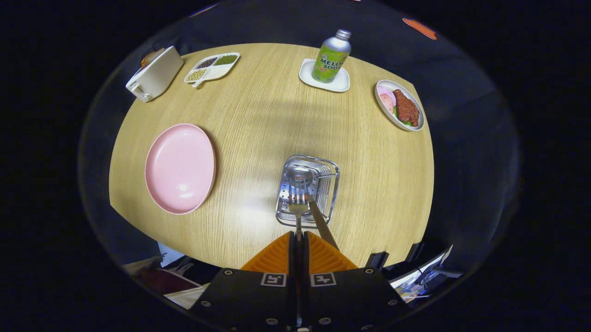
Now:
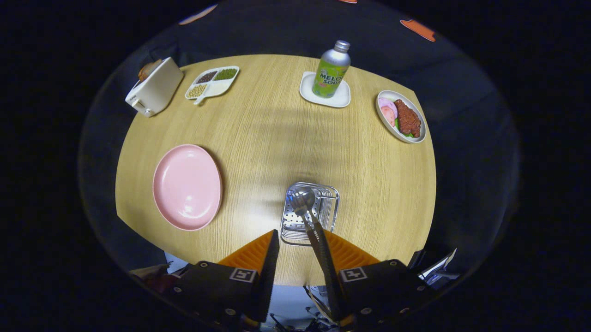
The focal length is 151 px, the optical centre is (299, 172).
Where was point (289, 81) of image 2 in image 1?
[289, 67]
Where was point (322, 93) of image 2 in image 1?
[322, 78]
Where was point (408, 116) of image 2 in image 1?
[406, 106]
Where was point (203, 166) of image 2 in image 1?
[198, 144]
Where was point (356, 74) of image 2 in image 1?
[355, 64]
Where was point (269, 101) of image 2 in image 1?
[268, 84]
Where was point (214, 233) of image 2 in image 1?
[205, 217]
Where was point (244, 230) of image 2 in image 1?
[236, 212]
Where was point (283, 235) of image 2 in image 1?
[280, 218]
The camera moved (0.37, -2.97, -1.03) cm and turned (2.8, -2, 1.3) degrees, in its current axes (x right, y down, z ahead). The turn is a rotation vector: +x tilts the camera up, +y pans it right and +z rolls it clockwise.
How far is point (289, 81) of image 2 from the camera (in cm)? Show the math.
In image 1: (289, 67)
Lens distortion: too large to triangulate
Depth by eye ~ 34.5 cm
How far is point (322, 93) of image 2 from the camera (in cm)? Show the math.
In image 1: (322, 78)
Lens distortion: too large to triangulate
Depth by eye ~ 31.3 cm
